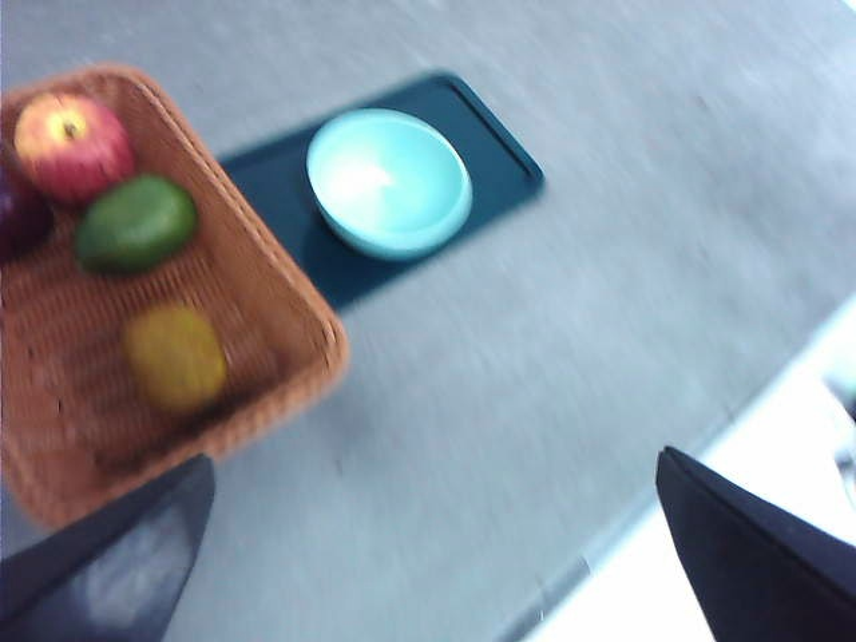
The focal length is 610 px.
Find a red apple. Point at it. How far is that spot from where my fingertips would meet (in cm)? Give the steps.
Where the fingertips would meet: at (442, 467), depth ≈ 12.3 cm
Red apple: at (71, 145), depth ≈ 38.4 cm
Ahead = object depth - fingertip depth = 38.4 - 12.3 = 26.1 cm
Right of the fingertips ≈ -23.1 cm
Down from the fingertips ≈ -14.1 cm
Total distance = sqrt(ahead^2 + right^2 + down^2) = sqrt(26.1^2 + (-23.1)^2 + (-14.1)^2) = 37.6 cm
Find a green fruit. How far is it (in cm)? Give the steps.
Location: (134, 222)
Edges: (79, 261), (189, 193)
Span in the image = sqrt((189 - 79)^2 + (261 - 193)^2) = 129 px
Physical span ≈ 8.2 cm
Distance = focal length * physical span / span in the image = 610 * 8.2 / 129 = 38.8 cm
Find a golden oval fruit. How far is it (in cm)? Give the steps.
Location: (175, 357)
Edges: (158, 307), (196, 411)
Span in the image = sqrt((196 - 158)^2 + (411 - 307)^2) = 111 px
Physical span ≈ 6.8 cm
Distance = focal length * physical span / span in the image = 610 * 6.8 / 111 = 37.4 cm
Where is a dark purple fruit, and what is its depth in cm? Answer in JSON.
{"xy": [20, 214], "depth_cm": 38.7}
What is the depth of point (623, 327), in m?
0.52
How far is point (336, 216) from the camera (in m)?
0.44
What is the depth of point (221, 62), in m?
0.54
